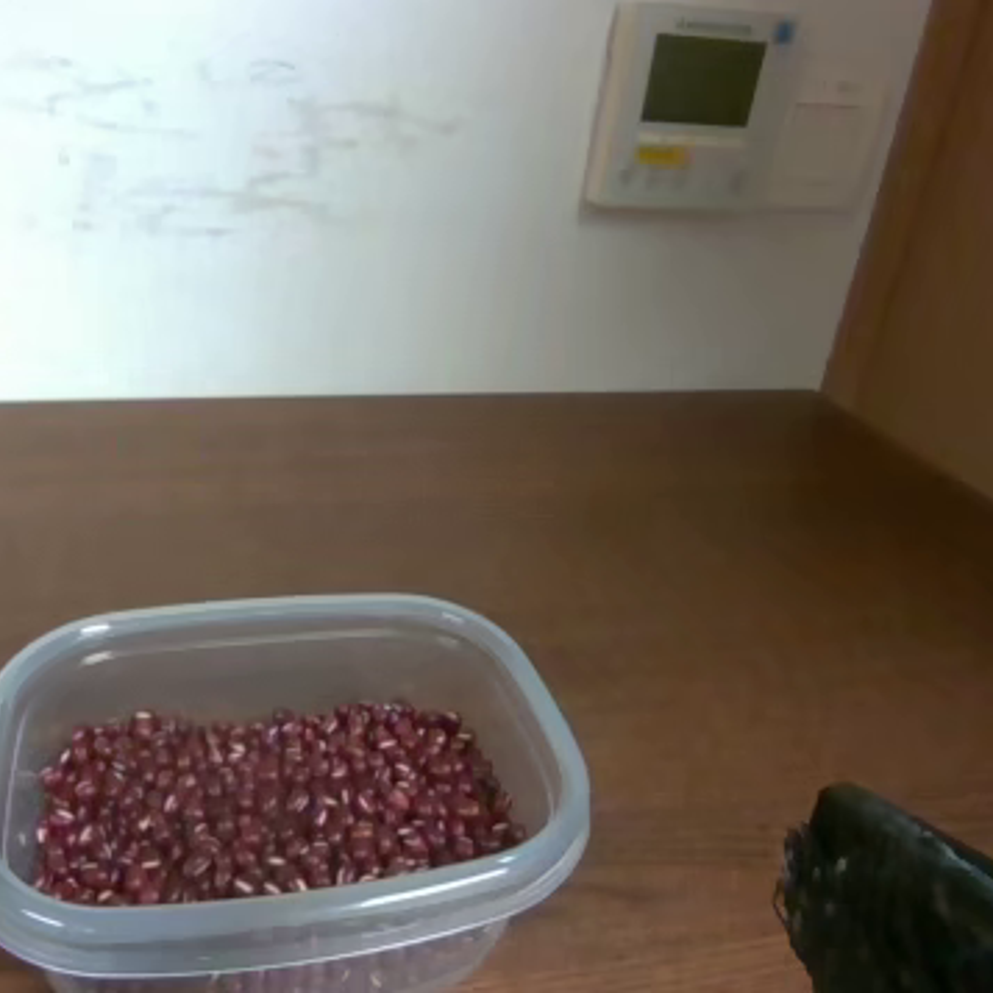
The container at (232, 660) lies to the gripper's left.
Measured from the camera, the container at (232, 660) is 11.5 inches away.
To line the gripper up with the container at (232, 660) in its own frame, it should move 1.9 inches left and 4.0 inches down.
